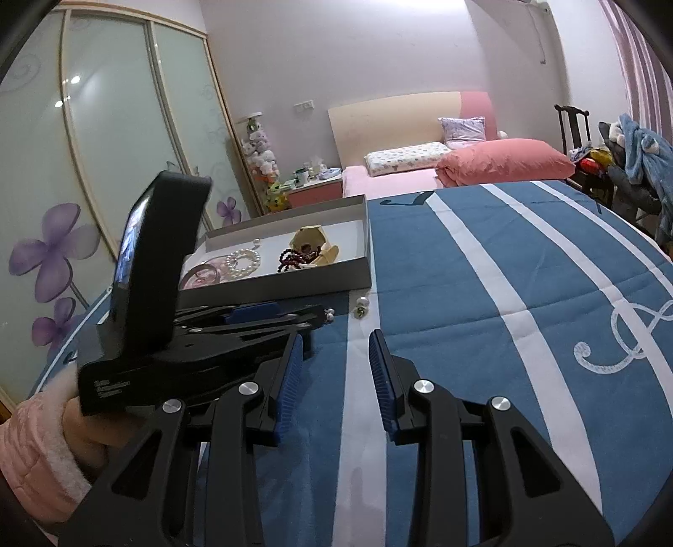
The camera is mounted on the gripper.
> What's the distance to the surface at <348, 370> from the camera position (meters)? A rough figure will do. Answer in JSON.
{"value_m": 0.2}
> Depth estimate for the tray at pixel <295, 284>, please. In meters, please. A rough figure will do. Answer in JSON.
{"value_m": 0.3}
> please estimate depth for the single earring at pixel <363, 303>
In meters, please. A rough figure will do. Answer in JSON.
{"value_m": 0.2}
